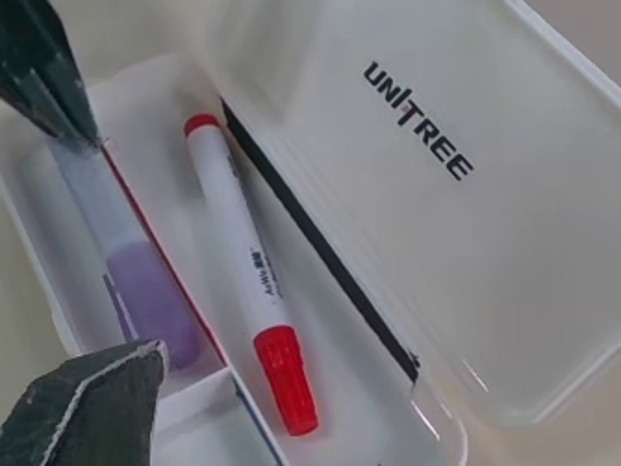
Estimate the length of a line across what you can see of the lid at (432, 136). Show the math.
Actual size ≈ 9.4 cm
Edge pixels: (331, 250), (538, 19)
Size in pixels = √((538 − 331)² + (250 − 19)²) = 310 px
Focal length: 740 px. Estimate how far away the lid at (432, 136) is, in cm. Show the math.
Depth = focal length × actual size ÷ size in pixels = 740 × 9.4 ÷ 310 = 22.4 cm
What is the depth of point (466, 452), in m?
0.20
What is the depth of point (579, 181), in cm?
18.7
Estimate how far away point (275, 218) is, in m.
0.26
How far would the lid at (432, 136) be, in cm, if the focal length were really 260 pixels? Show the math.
Depth = focal length × actual size ÷ size in pixels = 260 × 9.4 ÷ 310 = 7.9 cm
